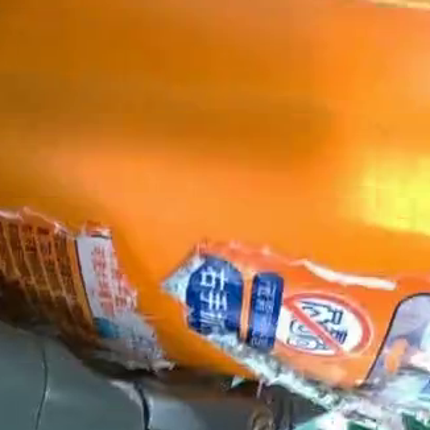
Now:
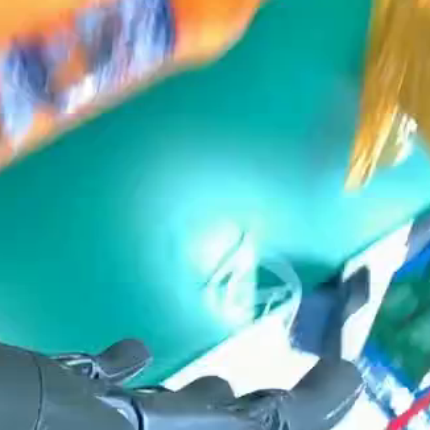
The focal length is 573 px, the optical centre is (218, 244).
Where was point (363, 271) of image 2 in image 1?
out of view
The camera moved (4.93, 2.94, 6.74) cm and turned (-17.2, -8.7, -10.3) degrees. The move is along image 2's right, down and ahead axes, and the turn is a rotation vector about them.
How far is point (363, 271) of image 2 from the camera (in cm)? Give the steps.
In image 1: out of view, so can't triangulate
Depth by eye ~ 89.4 cm
